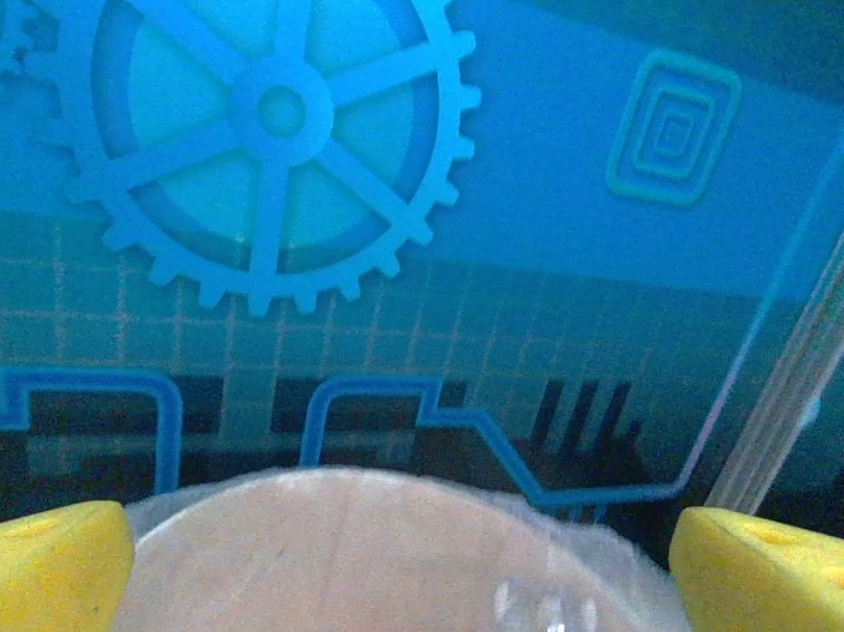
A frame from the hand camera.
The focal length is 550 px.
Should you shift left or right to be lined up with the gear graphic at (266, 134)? The answer is left.
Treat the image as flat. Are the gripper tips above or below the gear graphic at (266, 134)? The gripper tips appear below the gear graphic at (266, 134) in the image.
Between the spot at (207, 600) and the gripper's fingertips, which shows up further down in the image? In the image, the spot at (207, 600) appears further down.
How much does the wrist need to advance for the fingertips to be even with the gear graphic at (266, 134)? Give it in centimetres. 31.8 centimeters along the approach axis.
